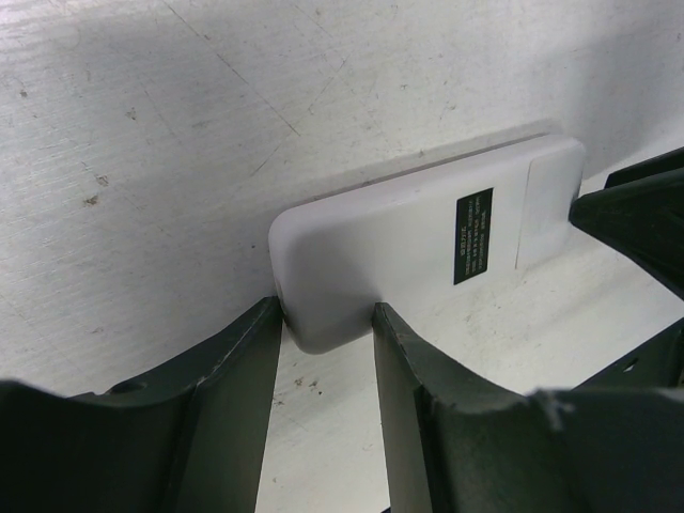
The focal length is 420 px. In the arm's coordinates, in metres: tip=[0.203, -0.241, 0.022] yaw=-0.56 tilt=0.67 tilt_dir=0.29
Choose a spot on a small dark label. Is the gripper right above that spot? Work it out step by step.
Small dark label: pixel (473, 208)
Going straight down, the gripper lands at: (325, 309)
Error right in the picture ≈ 0.055 m
Error up in the picture ≈ 0.032 m
Picture right, in the arm's axes = (cos(yaw), sin(yaw)) = (cos(-0.56), sin(-0.56)) = (0.847, -0.531)
Picture up, in the arm's axes = (-sin(yaw), cos(yaw)) = (0.531, 0.847)
Move = error right × picture right + error up × picture up = 0.055 × (0.847, -0.531) + 0.032 × (0.531, 0.847) = (0.064, -0.002) m
Target = tip + move = (0.203, -0.241) + (0.064, -0.002) = (0.267, -0.243) m
Length of the move = √(0.064² + (-0.002)²) = 0.064 m
Lined up (within 0.02 m)? 0.064 ≥ 0.02, so no
